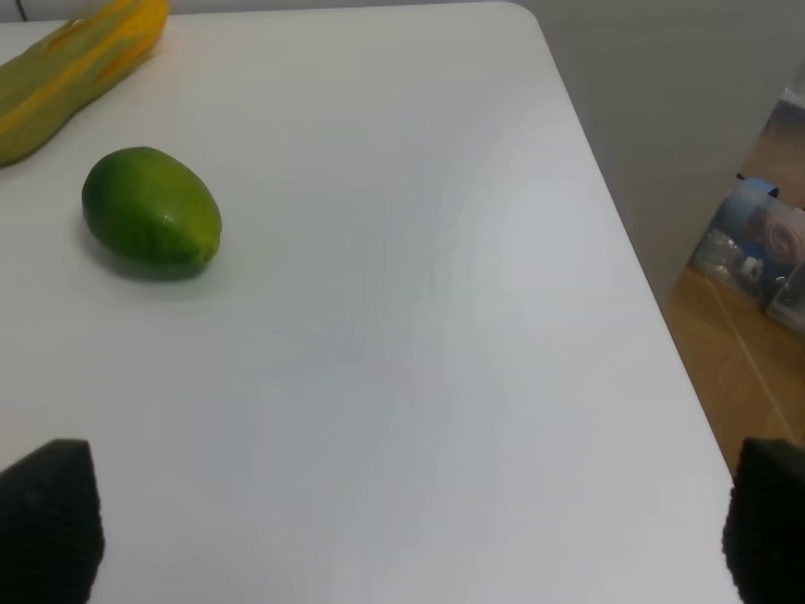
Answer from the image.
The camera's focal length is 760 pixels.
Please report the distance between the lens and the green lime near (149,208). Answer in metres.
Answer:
around 0.422 m
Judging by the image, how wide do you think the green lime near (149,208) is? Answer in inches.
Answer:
around 3.1 in
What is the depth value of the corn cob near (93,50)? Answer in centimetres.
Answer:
around 53.1 cm
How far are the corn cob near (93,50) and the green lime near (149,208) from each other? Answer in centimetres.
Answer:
around 17.9 cm
